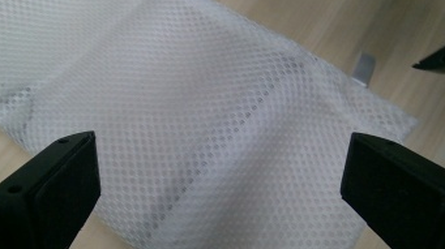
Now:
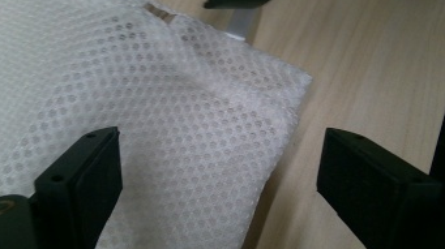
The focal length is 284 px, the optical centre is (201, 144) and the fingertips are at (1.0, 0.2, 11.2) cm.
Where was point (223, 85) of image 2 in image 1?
[354, 115]
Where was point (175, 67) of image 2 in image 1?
[326, 97]
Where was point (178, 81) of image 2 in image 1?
[325, 107]
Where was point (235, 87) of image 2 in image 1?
[360, 118]
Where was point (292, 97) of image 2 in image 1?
[399, 132]
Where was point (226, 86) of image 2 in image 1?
[355, 116]
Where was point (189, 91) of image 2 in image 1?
[331, 116]
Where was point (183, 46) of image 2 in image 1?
[333, 83]
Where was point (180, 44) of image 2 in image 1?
[331, 82]
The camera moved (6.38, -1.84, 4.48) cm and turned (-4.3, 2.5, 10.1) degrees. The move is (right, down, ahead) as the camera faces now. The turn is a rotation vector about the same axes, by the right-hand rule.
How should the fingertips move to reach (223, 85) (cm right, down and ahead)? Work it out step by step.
Same point in image 1: (354, 115)
Lens distortion: small
Without the rotation = (354, 115) rotated by (4.3, -2.5, -10.1) degrees = (331, 69)
Disparity in x = 331 - 223 = 108 px
Pixels from centre = 331 - 201 = 130 px
Depth = (focal length × move right - pixels from centre × move ahead) / disparity = (284 × 6.38 - 130 × 4.48) / 108 = (1811.92 - 582.4) / 108 = 1229.52 / 108 = 11.4 cm
Right of the camera = (x - centre x) × depth / focal length = (223 - 201) × 11.4 / 284 = 0.9 cm
Down from the camera = (y - centre y) × depth / focal length = (85 - 144) × 11.4 / 284 = -2.4 cm
From the fingertips = (right, down, depth) - fingertips = (0.9, -2.4, 11.4) - (1.0, 0.2, 11.2) = (-0.1, -2.6, 0.2) cm
Would closing now pinch that exact spot? no
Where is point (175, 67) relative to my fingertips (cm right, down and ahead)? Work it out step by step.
Same point in image 1: (326, 97)
Lens distortion: small
Without the rotation = (326, 97) rotated by (4.3, -2.5, -10.1) degrees = (302, 56)
Disparity in x = 302 - 175 = 127 px
Pixels from centre = 302 - 201 = 101 px
Depth = (focal length × move right - pixels from centre × move ahead) / disparity = (284 × 6.38 - 101 × 4.48) / 127 = (1811.92 - 452.48) / 127 = 1359.44 / 127 = 10.7 cm
Right of the camera = (x - centre x) × depth / focal length = (175 - 201) × 10.7 / 284 = -1.0 cm
Down from the camera = (y - centre y) × depth / focal length = (67 - 144) × 10.7 / 284 = -2.9 cm
From the fingertips = (right, down, depth) - fingertips = (-1.0, -2.9, 10.7) - (1.0, 0.2, 11.2) = (-2.0, -3.1, -0.5) cm
Would closing now pinch that exact spot? no
